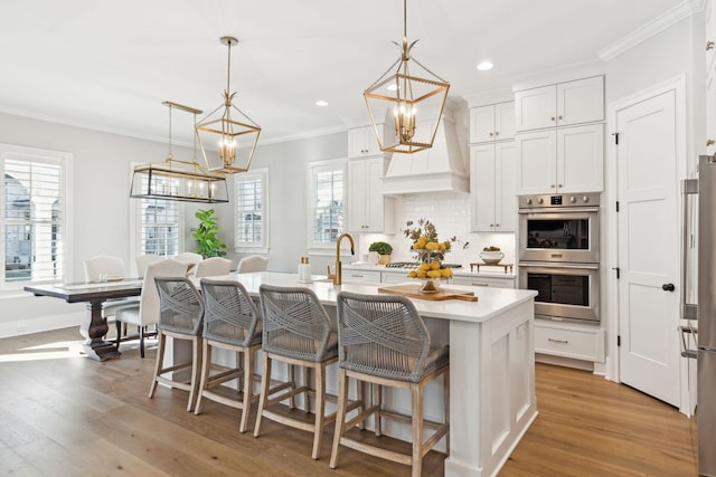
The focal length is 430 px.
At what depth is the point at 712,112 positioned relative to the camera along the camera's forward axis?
251 centimetres

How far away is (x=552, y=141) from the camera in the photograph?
429 cm

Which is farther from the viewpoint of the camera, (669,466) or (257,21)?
(257,21)

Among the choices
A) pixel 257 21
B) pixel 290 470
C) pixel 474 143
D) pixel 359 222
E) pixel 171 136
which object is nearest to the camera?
pixel 290 470

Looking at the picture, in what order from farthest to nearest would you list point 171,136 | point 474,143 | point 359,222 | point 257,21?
point 171,136, point 359,222, point 474,143, point 257,21

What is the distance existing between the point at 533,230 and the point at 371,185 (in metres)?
2.19

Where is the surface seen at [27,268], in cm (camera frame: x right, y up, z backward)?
(-430, -39, -562)

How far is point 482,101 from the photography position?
492 cm

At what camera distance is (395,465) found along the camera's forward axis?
244cm

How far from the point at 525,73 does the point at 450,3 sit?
1.66 metres

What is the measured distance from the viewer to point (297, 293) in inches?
100.0

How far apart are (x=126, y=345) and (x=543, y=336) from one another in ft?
15.2

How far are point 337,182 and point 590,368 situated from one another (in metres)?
3.98

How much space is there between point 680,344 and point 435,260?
2.02m

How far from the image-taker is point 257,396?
3191 mm

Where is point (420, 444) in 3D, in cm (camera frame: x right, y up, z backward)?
(31, -102, -215)

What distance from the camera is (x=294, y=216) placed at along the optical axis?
22.7 ft

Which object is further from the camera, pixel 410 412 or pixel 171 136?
pixel 171 136

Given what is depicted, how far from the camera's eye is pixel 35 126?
5.67m

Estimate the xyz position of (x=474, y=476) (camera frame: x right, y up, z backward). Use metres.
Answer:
(0.59, -1.19, -2.17)

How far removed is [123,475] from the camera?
233 centimetres

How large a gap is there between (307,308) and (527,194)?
9.51 ft

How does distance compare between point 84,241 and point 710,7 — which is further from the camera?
point 84,241
